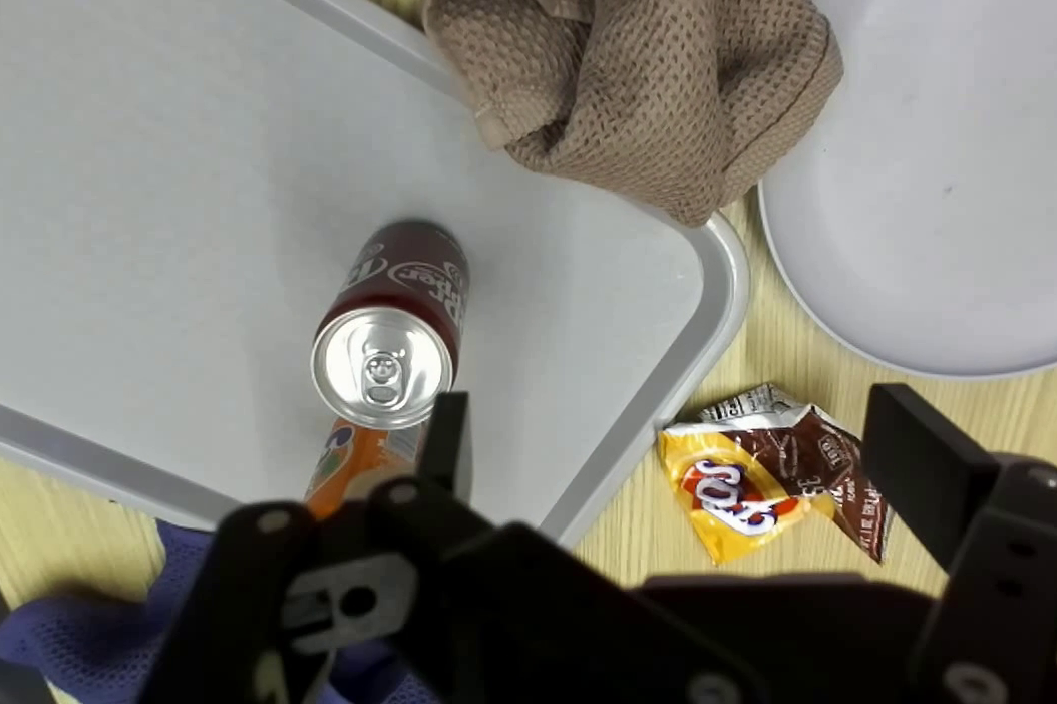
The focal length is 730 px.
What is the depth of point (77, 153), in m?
0.343
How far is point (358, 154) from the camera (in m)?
0.347
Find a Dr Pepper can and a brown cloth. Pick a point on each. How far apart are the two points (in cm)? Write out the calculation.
Dr Pepper can: pixel (388, 336), depth ≈ 26.9 cm
Brown cloth: pixel (651, 85), depth ≈ 25.9 cm
Offset in the image plane ≈ 13.0 cm
Depth offset = 26.9 - 25.9 = 1.0 cm
Total distance = √(offset in the image plane² + depth offset²) = √(13.0² + 1.0²) = 13.0 cm
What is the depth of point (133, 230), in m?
0.360
